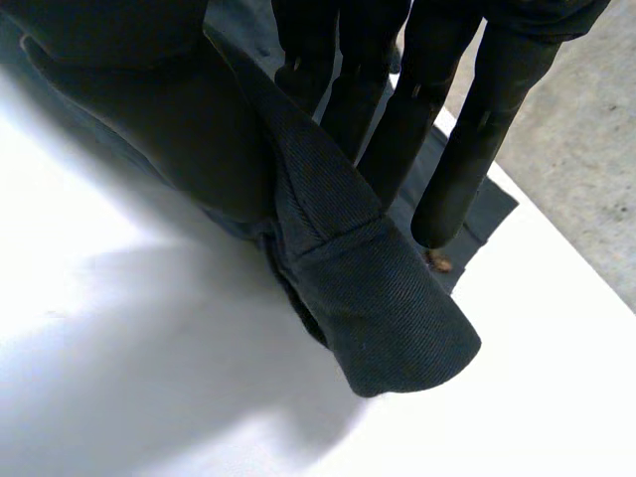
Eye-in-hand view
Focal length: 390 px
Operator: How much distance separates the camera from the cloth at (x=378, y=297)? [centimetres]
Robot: Estimated at 9.0 cm.
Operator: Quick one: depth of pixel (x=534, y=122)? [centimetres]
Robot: It's 57.6 cm away.
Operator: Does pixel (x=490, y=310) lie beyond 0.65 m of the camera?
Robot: Nope
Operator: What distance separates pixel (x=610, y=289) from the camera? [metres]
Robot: Pixel (x=610, y=289) sits about 0.523 m away.
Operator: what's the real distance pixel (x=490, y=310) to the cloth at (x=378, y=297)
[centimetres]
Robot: Just about 22.1 cm.
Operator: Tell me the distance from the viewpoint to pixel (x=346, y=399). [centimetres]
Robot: The camera is 16.1 cm from pixel (x=346, y=399).
